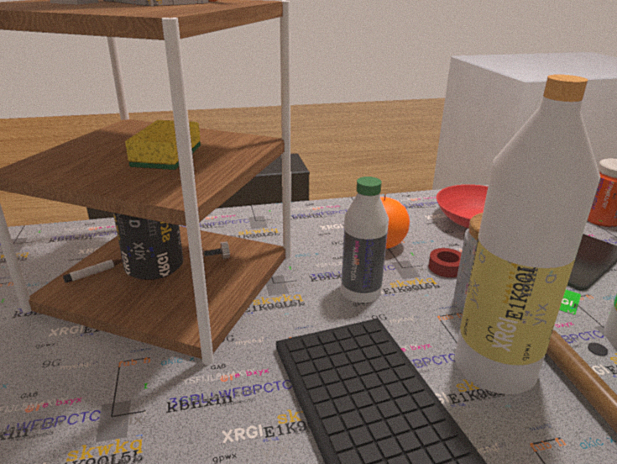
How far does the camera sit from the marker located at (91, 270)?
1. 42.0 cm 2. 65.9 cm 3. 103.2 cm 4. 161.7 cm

2

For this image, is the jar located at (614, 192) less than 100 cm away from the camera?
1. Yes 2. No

1

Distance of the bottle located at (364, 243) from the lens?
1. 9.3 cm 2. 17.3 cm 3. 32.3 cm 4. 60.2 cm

4

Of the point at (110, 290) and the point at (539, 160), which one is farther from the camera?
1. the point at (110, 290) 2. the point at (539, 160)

1

